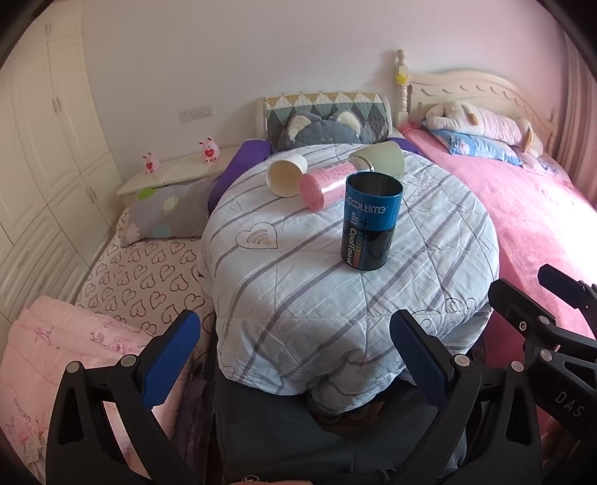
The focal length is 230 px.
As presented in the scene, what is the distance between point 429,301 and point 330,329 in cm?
12.5

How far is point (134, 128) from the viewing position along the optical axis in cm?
127.8

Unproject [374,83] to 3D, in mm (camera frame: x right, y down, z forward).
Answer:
(482, -963, 1051)

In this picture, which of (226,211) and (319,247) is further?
(226,211)

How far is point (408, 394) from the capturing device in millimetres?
307

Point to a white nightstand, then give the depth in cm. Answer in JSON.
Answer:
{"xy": [179, 174], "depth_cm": 122.7}

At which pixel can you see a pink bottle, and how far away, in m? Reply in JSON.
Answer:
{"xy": [327, 183], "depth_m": 0.346}

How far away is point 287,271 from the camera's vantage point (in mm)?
295

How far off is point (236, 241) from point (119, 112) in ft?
5.956

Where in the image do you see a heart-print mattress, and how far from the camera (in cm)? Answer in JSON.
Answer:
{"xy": [142, 269], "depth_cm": 94.0}

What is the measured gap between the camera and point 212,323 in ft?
2.431

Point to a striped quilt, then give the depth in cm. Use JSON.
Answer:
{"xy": [299, 284], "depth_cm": 27.8}

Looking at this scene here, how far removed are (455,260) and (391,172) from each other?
0.775ft

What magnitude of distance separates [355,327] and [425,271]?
0.408 feet

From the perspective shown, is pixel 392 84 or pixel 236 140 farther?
pixel 236 140

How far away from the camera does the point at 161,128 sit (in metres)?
1.301

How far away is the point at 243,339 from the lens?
29.7 cm

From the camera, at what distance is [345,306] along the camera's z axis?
0.249 m

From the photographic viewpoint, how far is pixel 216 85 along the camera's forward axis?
1.118 m

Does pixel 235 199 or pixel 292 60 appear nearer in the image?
pixel 235 199

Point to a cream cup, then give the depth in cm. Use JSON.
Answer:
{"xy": [286, 174], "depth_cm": 40.7}

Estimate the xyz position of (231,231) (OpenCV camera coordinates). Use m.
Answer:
(-0.099, -0.024, 0.365)

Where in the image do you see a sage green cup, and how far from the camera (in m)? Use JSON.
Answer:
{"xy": [383, 159], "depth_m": 0.406}
